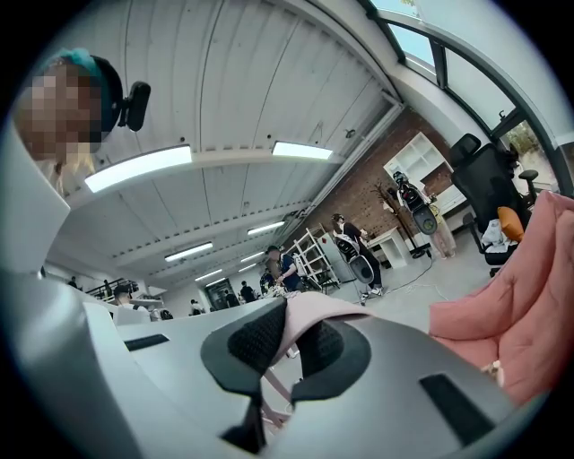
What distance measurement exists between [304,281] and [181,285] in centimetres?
588.3

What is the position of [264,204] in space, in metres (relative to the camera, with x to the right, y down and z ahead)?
(-0.759, -0.767, 3.805)

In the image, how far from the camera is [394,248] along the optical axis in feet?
8.952

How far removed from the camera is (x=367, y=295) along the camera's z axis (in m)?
2.333

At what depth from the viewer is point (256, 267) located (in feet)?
19.585

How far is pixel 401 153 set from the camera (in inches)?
85.80

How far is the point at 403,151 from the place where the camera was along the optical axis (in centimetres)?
214.0

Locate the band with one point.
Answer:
[307, 316]

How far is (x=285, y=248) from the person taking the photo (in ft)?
19.263

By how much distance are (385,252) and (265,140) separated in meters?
3.375

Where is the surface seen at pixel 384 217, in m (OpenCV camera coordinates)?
(2.420, -0.371, 3.117)

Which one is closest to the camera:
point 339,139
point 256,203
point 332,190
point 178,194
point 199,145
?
point 199,145

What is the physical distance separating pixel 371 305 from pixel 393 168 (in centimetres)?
280.6

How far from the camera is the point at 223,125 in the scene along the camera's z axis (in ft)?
4.724

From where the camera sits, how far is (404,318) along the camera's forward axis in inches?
46.43

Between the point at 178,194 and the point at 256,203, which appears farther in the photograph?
the point at 256,203

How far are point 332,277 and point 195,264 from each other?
4.957 meters

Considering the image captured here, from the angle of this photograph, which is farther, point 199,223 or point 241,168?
point 199,223
